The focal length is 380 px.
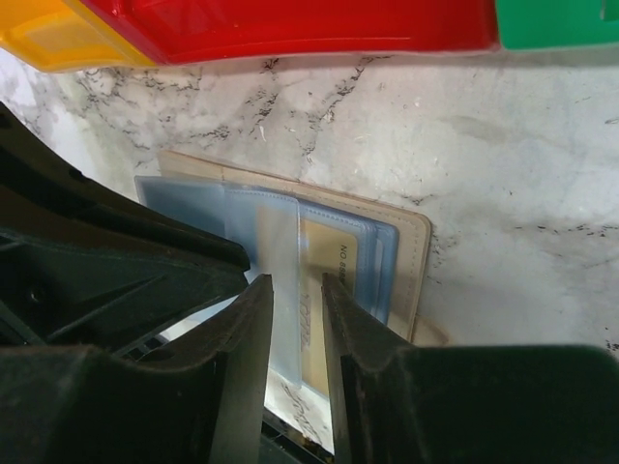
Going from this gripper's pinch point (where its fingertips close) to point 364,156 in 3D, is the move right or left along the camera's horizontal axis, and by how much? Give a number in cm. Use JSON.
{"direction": "right", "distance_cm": 2.5}

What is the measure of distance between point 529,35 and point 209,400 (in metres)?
0.082

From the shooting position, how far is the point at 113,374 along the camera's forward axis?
0.125ft

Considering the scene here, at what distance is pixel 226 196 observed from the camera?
188mm

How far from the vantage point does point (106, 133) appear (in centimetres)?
25.3

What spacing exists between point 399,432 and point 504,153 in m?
0.094

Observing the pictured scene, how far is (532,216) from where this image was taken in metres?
0.109

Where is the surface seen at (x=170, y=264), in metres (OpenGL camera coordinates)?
(-0.058, -0.012, -0.155)

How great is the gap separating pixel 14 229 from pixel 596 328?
0.597 ft

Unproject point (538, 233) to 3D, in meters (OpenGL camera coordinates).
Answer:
(0.066, 0.000, -0.109)

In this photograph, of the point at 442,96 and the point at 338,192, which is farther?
the point at 338,192

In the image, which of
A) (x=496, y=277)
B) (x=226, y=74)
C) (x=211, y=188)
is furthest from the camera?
(x=211, y=188)

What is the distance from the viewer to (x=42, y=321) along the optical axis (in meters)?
0.144

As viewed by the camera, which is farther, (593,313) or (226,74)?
(226,74)

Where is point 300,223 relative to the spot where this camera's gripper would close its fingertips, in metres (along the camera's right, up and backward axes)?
(0.001, 0.024, -0.015)

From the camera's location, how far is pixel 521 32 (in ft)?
0.216

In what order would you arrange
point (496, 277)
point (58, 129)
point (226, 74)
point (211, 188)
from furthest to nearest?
point (58, 129) > point (211, 188) > point (226, 74) > point (496, 277)

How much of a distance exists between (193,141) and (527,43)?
0.164 meters

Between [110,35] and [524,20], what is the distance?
132 mm

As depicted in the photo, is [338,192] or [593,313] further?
[338,192]

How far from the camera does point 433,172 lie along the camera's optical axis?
12.3 cm

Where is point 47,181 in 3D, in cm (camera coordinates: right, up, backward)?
(-10.2, 2.0, -14.5)

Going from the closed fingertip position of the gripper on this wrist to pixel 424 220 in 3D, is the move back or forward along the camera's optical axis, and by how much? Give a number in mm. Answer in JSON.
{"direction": "back", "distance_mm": 19}

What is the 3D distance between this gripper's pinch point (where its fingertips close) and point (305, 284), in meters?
0.025

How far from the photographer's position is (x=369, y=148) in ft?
0.441

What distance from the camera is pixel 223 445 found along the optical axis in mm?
70

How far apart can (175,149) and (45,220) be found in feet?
0.292
